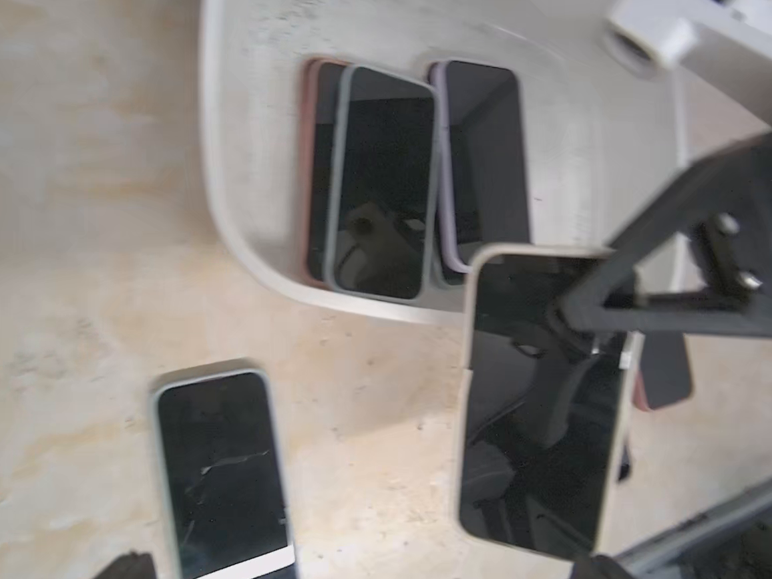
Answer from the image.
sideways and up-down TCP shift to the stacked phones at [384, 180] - 0.025 metres right, 0.025 metres up
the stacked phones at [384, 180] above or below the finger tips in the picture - above
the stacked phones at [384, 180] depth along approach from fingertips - 0.238 metres
